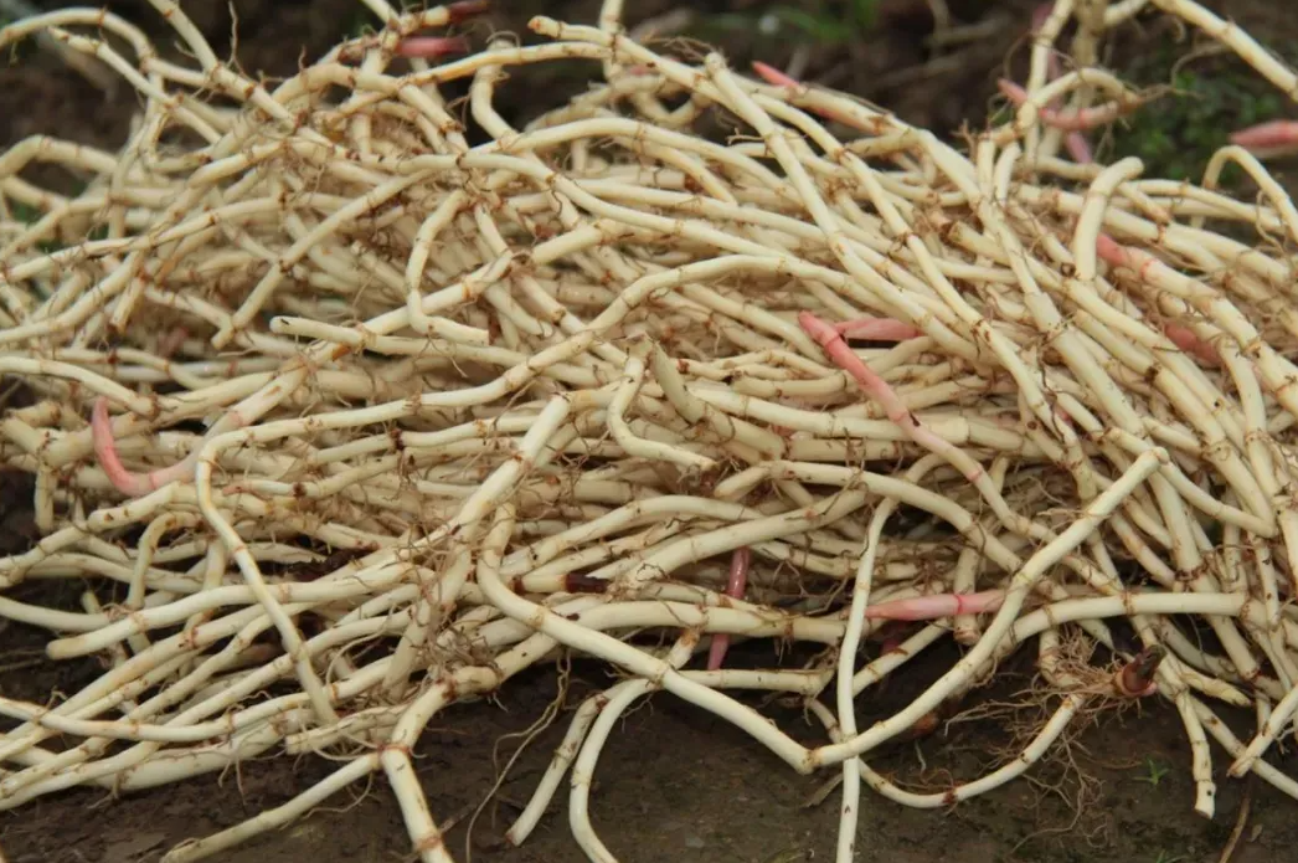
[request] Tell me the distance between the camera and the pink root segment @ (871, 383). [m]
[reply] 0.407
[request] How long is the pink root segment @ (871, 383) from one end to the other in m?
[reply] 0.036
